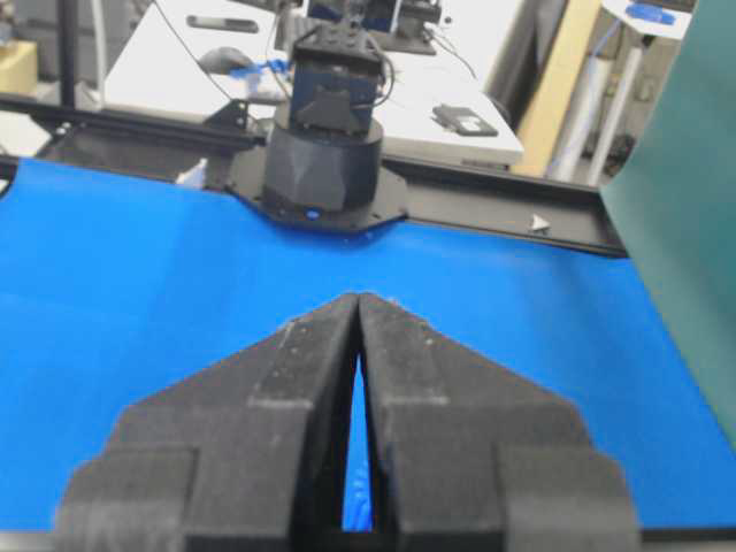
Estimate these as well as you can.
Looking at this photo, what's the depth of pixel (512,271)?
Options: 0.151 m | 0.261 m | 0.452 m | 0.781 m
0.781 m

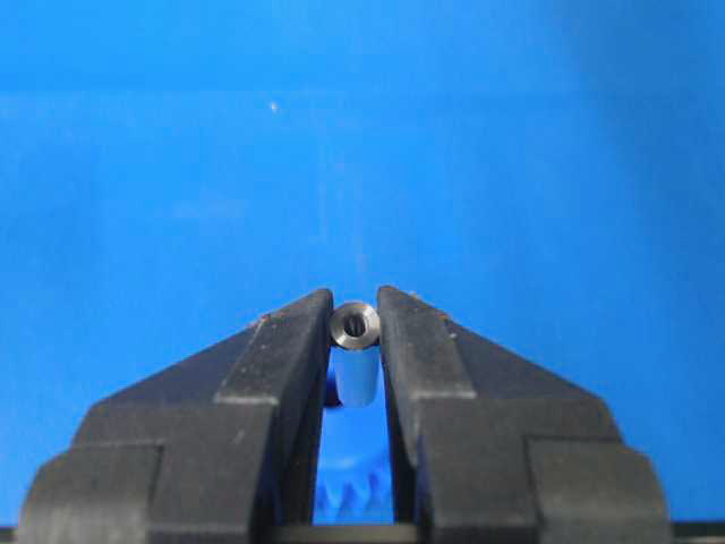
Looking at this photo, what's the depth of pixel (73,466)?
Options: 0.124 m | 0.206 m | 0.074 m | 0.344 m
0.074 m

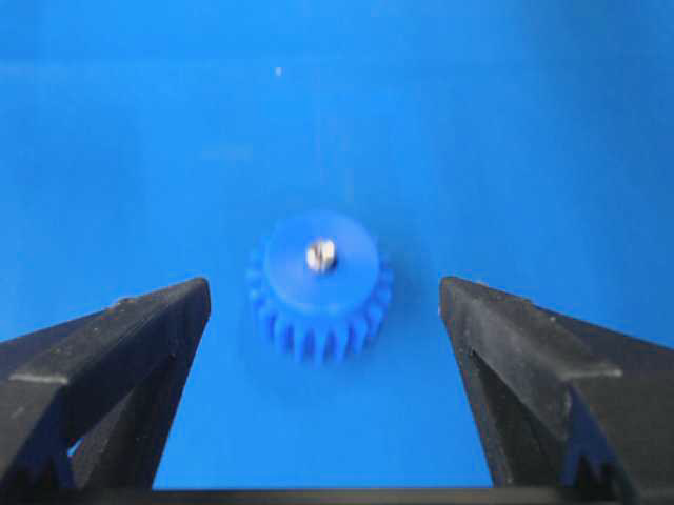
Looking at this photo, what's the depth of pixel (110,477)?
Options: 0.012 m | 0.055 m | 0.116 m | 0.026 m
0.116 m

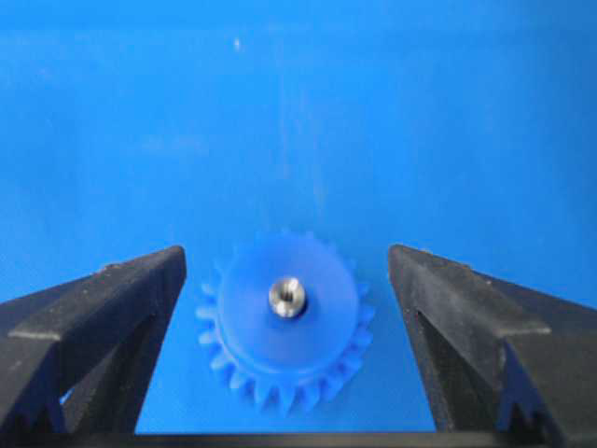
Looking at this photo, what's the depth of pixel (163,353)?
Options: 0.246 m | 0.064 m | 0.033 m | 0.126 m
0.246 m

